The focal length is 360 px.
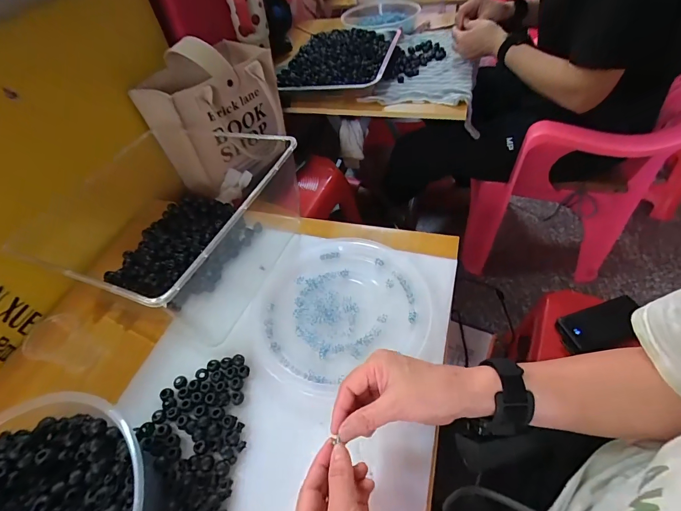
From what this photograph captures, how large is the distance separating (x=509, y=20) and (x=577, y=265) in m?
0.684

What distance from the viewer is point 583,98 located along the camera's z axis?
667 millimetres

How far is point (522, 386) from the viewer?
1.080ft

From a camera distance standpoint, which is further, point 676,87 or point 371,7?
point 371,7

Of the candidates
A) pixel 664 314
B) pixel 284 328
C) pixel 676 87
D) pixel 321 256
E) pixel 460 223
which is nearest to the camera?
pixel 664 314

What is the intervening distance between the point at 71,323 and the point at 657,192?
1615mm

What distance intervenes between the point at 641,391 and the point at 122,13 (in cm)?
97.8

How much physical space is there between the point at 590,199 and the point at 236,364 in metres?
0.868

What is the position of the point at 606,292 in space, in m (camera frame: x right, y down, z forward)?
(0.774, 0.108, 1.035)

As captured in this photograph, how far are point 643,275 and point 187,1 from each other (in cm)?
143.2

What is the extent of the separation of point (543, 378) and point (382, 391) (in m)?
0.151

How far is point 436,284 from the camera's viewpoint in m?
0.520

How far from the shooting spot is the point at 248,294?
0.550 metres

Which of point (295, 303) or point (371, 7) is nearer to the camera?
point (295, 303)

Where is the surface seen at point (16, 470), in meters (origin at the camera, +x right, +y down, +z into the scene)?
(-0.324, 0.215, 0.355)

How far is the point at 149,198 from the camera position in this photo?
0.744 meters

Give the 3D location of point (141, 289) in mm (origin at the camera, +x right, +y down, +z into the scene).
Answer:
(-322, 55, 575)

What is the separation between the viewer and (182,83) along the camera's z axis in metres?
0.730

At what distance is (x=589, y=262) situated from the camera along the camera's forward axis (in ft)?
3.390

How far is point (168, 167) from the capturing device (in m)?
0.721

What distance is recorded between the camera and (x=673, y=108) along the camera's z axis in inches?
30.05

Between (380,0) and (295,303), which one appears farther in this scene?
(380,0)

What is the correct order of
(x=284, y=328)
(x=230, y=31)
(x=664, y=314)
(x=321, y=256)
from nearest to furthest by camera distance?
1. (x=664, y=314)
2. (x=284, y=328)
3. (x=321, y=256)
4. (x=230, y=31)
